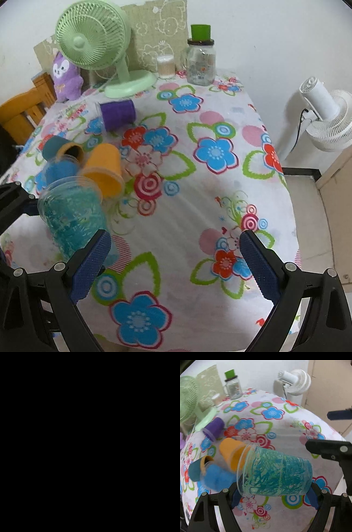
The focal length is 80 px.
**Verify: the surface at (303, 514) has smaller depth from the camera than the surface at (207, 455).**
yes

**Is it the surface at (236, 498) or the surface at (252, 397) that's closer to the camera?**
the surface at (236, 498)

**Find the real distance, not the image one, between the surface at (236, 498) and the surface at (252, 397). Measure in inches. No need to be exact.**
~17 inches

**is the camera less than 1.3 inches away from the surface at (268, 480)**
no

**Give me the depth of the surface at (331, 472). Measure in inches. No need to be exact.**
~6 inches

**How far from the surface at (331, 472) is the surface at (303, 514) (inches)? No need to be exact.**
~5 inches

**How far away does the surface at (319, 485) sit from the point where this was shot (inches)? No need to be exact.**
~6 inches

